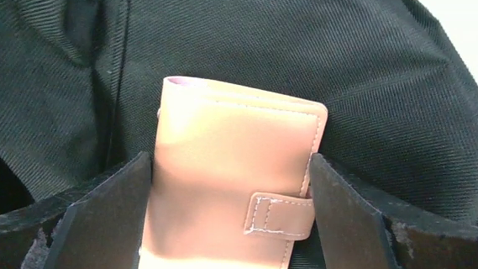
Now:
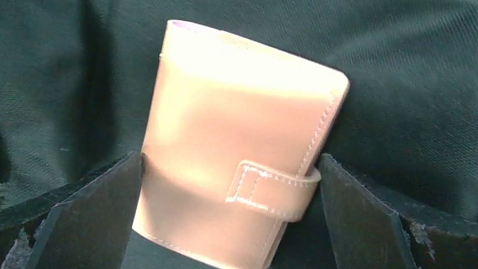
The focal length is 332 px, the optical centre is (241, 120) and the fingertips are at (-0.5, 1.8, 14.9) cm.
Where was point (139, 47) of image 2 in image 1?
[144, 111]
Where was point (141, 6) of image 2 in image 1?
[144, 78]
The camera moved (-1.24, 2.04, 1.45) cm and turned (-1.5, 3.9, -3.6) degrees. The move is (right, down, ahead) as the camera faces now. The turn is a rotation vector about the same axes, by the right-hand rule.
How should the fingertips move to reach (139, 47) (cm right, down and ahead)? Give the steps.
In image 1: (144, 111)
Lens distortion: small
With the camera's turn undone = (144, 111) rotated by (1.5, -3.9, 3.6) degrees = (120, 95)
Parallax in y = 95 - 47 = 48 px
Pixels from centre = 95 - 120 = -25 px
Depth = (focal length * move down - pixels from centre * move ahead) / parallax = (332 * 2.04 - (-25) * 1.45) / 48 = (677.28 - (-36.25)) / 48 = 713.53 / 48 = 14.9 cm
Right of the camera = (x - centre x) * depth / focal length = (139 - 241) * 14.9 / 332 = -4.6 cm
Down from the camera = (y - centre y) * depth / focal length = (47 - 120) * 14.9 / 332 = -3.3 cm
Offset = (right, down, depth) - fingertips = (-4.6, -3.3, 14.9) - (-0.5, 1.8, 14.9) = (-4.1, -5.1, 0.0) cm
Between the fingers? no
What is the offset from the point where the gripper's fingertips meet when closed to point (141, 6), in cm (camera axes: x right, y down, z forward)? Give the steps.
In image 1: (144, 78)
Lens distortion: small
With the camera's turn undone = (144, 78) rotated by (1.5, -3.9, 3.6) degrees = (122, 61)
Parallax in y = 61 - 6 = 55 px
Pixels from centre = 61 - 120 = -59 px
Depth = (focal length * move down - pixels from centre * move ahead) / parallax = (332 * 2.04 - (-59) * 1.45) / 55 = (677.28 - (-85.55)) / 55 = 762.83 / 55 = 13.9 cm
Right of the camera = (x - centre x) * depth / focal length = (141 - 241) * 13.9 / 332 = -4.2 cm
Down from the camera = (y - centre y) * depth / focal length = (6 - 120) * 13.9 / 332 = -4.8 cm
Offset = (right, down, depth) - fingertips = (-4.2, -4.8, 13.9) - (-0.5, 1.8, 14.9) = (-3.7, -6.6, -1.0) cm
Between the fingers? no
